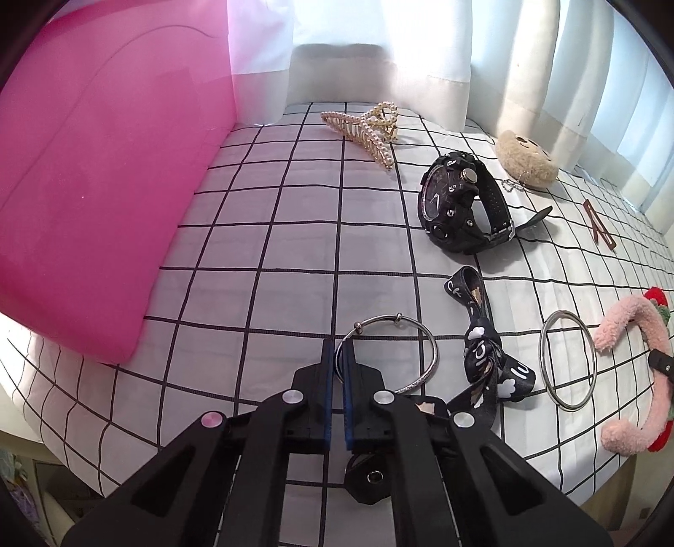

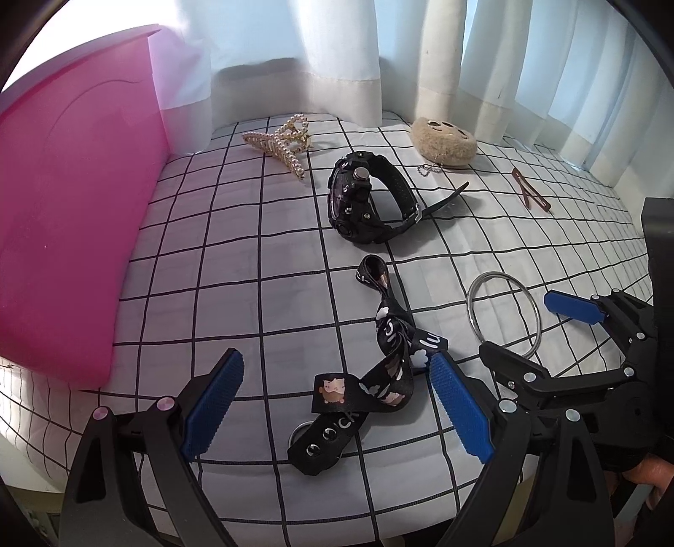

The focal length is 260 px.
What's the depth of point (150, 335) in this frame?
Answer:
I'd say 14.3 cm.
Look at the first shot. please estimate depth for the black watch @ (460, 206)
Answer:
Depth: 12.9 cm.
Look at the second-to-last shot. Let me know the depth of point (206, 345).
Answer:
Roughly 12.6 cm from the viewpoint.
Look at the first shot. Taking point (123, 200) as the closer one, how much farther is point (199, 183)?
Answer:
By about 9.6 cm.
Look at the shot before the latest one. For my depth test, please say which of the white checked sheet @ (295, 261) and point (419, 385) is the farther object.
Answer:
The white checked sheet @ (295, 261).
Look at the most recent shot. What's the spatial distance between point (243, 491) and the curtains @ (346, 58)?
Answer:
Roughly 37.4 cm.
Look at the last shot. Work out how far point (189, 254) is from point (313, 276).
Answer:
Roughly 10.2 cm.
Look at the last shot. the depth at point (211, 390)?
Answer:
Maybe 7.7 cm.
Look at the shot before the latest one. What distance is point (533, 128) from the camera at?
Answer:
Roughly 20.6 cm from the viewpoint.
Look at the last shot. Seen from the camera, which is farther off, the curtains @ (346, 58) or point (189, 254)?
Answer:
That would be the curtains @ (346, 58).
